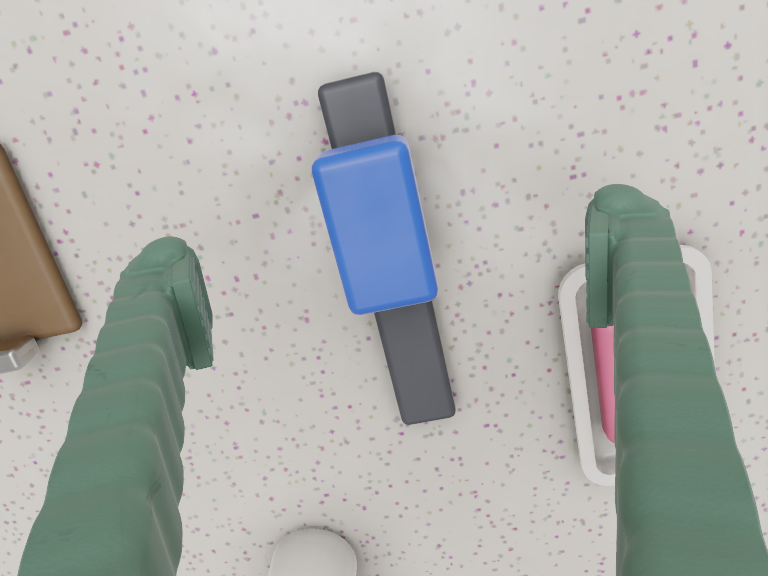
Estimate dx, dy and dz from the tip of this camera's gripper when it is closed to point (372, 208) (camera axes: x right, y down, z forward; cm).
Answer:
(-0.8, -2.2, 1.3)

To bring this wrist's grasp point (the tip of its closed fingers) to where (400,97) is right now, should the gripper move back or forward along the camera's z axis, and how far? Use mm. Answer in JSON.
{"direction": "forward", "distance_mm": 44}

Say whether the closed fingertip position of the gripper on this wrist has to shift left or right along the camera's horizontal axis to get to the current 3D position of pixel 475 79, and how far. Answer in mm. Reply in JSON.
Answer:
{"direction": "right", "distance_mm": 38}

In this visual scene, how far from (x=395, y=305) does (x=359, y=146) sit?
0.068 meters

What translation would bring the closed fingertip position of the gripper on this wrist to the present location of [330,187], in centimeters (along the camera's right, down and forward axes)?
(-2.4, -3.0, 1.0)

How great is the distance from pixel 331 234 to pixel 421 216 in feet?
0.123

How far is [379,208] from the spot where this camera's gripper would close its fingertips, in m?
0.026

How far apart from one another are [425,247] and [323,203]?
4.5cm

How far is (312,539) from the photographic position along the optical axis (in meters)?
0.362

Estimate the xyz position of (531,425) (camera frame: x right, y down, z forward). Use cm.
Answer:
(8.2, 7.6, 34.2)

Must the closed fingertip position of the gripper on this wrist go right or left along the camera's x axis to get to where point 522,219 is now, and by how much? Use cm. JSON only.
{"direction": "right", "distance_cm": 6.4}

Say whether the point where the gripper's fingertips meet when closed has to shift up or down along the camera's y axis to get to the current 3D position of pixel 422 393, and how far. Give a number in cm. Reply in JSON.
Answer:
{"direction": "down", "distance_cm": 6.5}

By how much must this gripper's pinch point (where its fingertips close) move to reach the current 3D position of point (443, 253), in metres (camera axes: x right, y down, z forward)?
(0.026, -0.007, 0.071)

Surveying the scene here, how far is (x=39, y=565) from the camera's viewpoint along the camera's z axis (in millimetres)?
89

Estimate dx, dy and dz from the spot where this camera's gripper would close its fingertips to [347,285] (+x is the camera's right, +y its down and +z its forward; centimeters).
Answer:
(-1.8, 0.9, 2.6)

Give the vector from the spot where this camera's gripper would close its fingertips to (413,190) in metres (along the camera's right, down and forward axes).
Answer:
(0.009, -0.029, 0.011)

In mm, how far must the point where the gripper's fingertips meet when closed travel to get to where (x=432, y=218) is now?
72

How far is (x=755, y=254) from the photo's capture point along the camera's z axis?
30.1 cm

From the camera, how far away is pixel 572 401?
0.318 metres

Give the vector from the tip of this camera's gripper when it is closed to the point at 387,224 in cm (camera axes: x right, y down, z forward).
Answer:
(-0.2, -1.6, 1.5)
